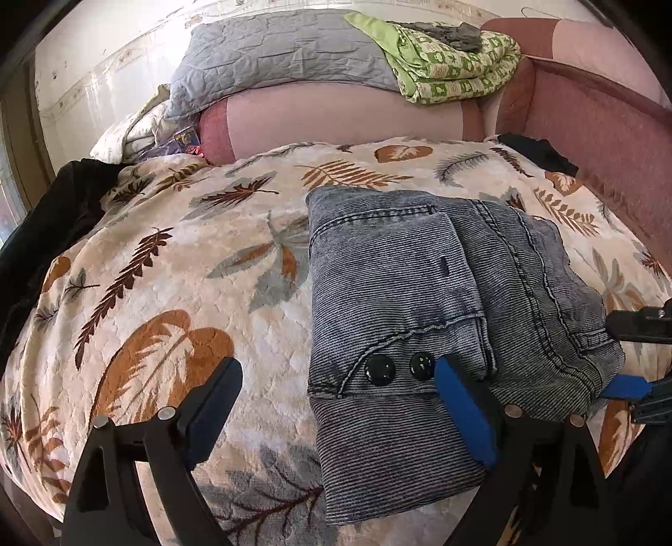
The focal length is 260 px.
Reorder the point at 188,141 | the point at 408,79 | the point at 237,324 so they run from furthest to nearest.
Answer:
the point at 188,141, the point at 408,79, the point at 237,324

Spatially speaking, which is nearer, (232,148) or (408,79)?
(408,79)

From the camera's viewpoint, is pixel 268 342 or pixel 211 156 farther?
pixel 211 156

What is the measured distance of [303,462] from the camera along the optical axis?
10.5 centimetres

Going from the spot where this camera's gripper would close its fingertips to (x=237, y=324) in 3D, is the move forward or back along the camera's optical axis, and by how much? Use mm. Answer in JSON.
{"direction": "forward", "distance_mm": 41}

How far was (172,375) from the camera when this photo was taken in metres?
0.140

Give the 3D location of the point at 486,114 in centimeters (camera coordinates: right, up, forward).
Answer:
(44.0, 50.8, 52.3)

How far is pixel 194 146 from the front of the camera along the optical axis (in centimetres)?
51.2

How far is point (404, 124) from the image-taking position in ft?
1.701

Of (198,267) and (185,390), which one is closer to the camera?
(185,390)

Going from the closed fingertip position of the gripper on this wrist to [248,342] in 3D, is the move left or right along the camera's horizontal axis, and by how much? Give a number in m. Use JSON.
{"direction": "left", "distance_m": 0.056}

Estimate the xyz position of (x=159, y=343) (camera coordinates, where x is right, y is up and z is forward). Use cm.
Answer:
(-13.3, -4.1, 16.0)

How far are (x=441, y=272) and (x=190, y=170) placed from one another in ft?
1.875

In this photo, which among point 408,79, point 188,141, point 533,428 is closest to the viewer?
point 533,428

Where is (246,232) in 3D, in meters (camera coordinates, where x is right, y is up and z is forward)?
(-0.093, 0.060, 0.258)

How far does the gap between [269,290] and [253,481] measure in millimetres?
136

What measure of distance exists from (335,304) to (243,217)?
212 millimetres

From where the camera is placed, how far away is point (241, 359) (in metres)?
0.151

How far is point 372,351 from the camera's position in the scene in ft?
0.350

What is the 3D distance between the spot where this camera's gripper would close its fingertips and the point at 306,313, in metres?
0.053

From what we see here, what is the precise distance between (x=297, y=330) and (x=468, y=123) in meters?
0.713

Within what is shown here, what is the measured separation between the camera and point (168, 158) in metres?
0.474

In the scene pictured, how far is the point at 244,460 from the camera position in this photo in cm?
10.5

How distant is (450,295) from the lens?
0.382ft

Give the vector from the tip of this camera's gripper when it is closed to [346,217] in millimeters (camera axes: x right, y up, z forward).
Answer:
(7, 80, 26)

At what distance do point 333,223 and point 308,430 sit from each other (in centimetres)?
12.1

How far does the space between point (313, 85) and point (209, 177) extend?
1.065 ft
